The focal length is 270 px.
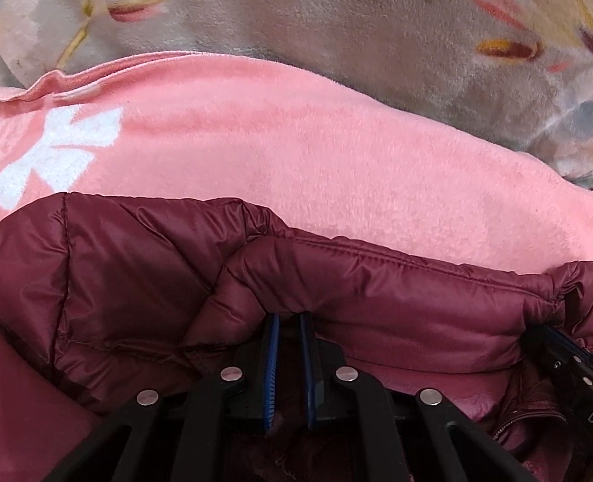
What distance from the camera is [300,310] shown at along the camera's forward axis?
0.106 meters

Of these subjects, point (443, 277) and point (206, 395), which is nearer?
point (206, 395)

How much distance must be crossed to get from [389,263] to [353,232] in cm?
2.7

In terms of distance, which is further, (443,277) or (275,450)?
(443,277)

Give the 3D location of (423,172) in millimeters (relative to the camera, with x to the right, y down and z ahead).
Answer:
(72, -39, 140)

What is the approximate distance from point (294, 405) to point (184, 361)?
0.158 ft

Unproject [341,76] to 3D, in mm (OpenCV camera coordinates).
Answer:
(33, -119, 172)

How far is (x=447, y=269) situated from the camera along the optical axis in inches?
4.17

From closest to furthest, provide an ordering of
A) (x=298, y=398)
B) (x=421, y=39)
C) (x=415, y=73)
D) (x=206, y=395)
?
1. (x=206, y=395)
2. (x=298, y=398)
3. (x=421, y=39)
4. (x=415, y=73)

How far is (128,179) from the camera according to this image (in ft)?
0.402

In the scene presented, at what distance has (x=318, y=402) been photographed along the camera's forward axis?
0.067m

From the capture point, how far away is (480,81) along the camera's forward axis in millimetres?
142

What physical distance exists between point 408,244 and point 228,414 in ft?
0.346

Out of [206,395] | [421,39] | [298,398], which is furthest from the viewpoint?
[421,39]

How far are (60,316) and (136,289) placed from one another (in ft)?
0.155

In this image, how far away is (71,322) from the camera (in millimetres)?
88

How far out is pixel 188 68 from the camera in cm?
15.2

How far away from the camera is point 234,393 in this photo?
6.8 centimetres

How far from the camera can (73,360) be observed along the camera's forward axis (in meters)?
0.084

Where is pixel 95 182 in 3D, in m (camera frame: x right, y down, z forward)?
(-0.108, -0.033, 0.117)

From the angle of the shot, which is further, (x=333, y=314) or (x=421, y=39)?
(x=421, y=39)

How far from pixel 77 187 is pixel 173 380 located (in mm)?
114

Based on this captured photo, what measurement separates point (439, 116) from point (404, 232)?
0.131 m
